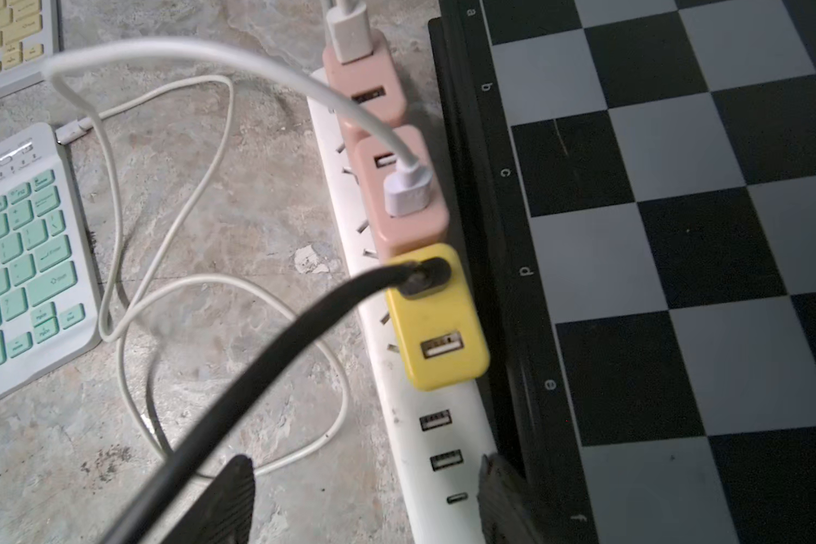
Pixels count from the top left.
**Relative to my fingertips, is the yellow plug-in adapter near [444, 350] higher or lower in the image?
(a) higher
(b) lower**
a

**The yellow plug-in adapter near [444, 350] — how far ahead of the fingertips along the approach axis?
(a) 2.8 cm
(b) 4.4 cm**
a

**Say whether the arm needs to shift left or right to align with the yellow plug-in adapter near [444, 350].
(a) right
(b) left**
a

